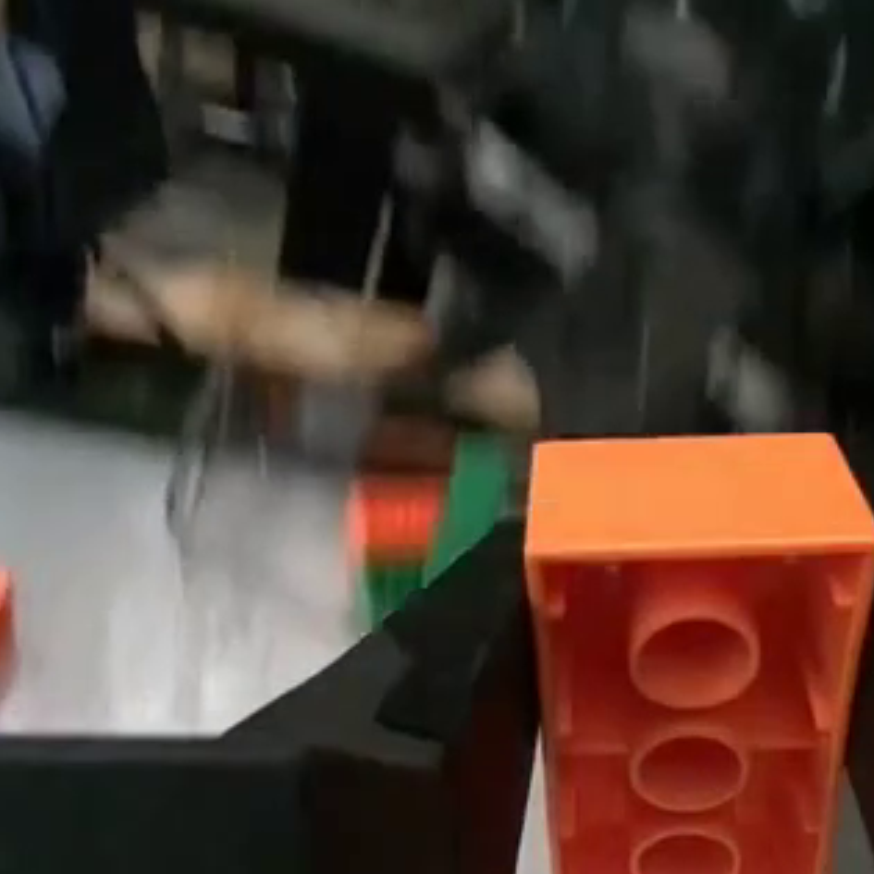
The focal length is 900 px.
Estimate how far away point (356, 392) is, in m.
0.53
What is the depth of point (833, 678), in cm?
8.3
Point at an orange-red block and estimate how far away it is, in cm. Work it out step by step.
Pixel: (706, 536)
Opposite edges: (539, 667), (855, 667)
Size in pixels = 855 - 539 = 316 px
Actual size: about 2.9 cm
Distance = focal length * actual size / size in pixels = 900 * 2.9 / 316 = 8.3 cm
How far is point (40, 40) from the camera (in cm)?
33.9
